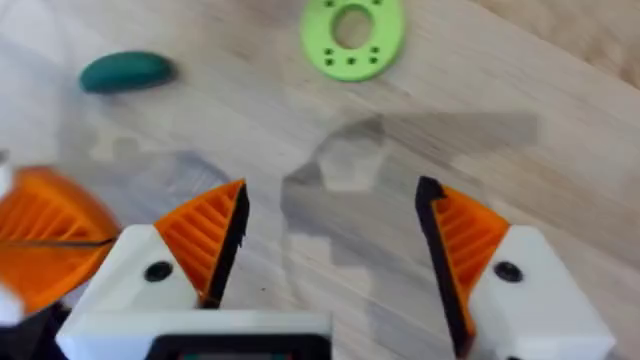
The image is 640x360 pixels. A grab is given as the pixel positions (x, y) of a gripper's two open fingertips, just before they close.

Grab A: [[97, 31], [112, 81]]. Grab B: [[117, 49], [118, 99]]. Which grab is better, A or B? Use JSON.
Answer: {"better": "B", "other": "finger_hits_object"}

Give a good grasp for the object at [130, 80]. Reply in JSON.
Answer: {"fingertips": [[125, 44], [137, 101]]}

